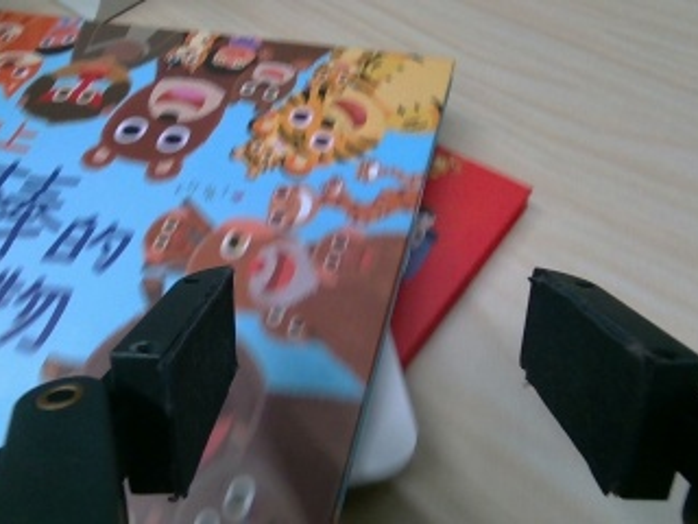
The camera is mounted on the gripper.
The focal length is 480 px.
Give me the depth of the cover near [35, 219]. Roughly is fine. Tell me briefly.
15 centimeters, roughly.

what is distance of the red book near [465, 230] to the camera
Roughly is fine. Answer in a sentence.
It's 16 centimeters away.

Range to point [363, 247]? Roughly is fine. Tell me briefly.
Maybe 14 centimeters.

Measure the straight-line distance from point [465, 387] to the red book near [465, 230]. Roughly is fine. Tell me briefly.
Best guess: 5 centimeters.

